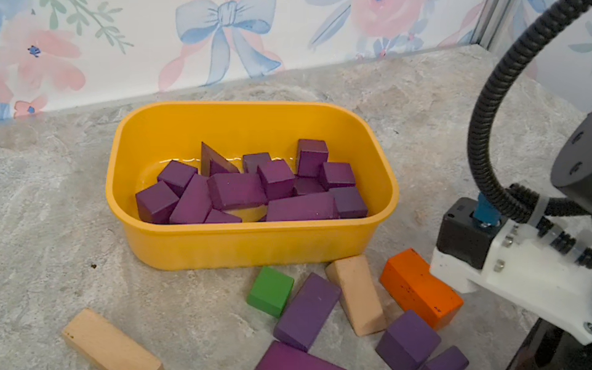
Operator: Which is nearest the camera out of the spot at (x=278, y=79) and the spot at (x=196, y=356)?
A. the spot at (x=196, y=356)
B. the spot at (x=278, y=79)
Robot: A. the spot at (x=196, y=356)
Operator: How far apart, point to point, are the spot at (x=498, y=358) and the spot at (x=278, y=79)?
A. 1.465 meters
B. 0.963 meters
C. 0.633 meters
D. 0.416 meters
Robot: D. 0.416 meters
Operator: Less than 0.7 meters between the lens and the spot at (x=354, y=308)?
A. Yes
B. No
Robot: A. Yes
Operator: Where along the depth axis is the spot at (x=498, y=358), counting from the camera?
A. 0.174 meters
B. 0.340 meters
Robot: B. 0.340 meters
